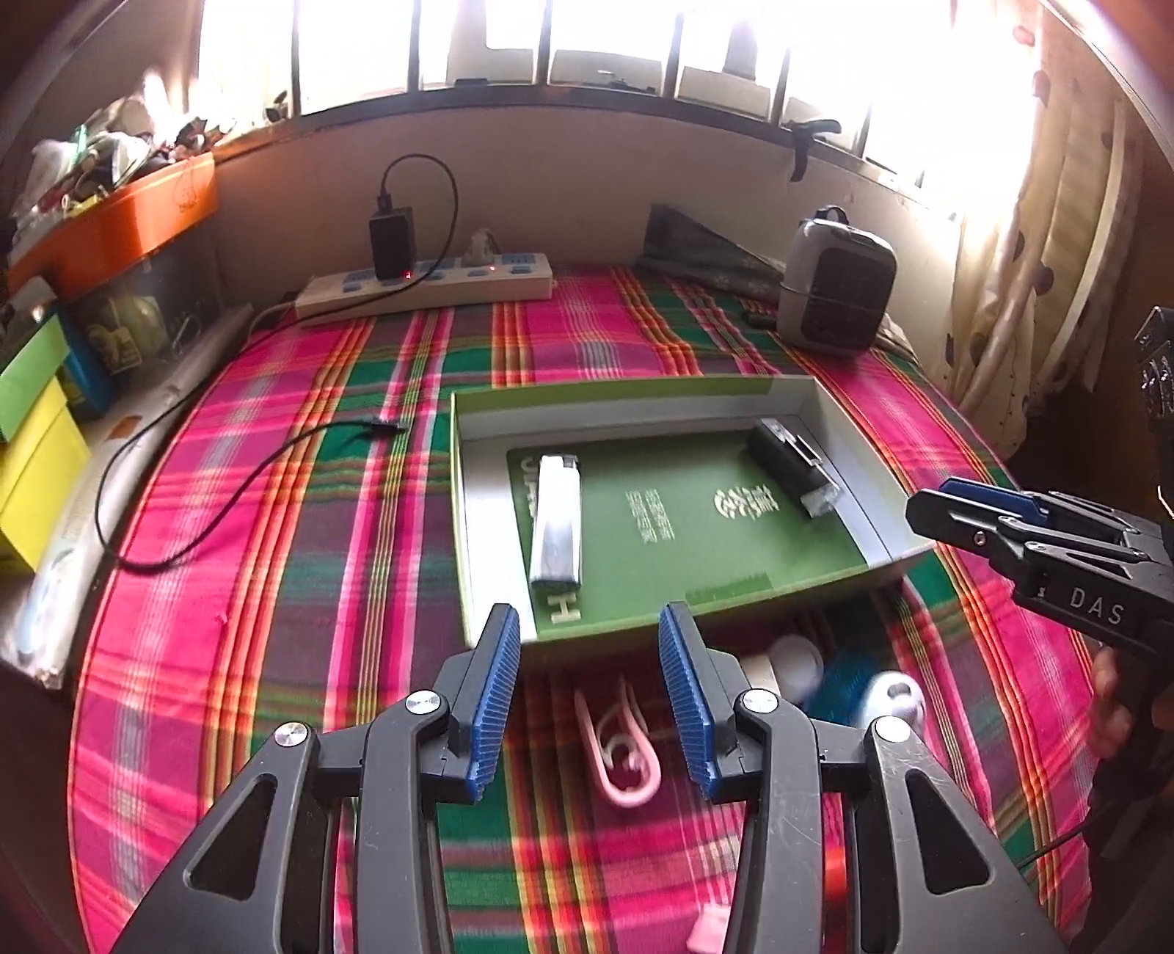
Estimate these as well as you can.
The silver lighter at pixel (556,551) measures 2 centimeters across.
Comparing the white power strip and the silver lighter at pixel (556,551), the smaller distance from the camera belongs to the silver lighter.
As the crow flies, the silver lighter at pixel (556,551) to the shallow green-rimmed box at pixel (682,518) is 7 centimeters.
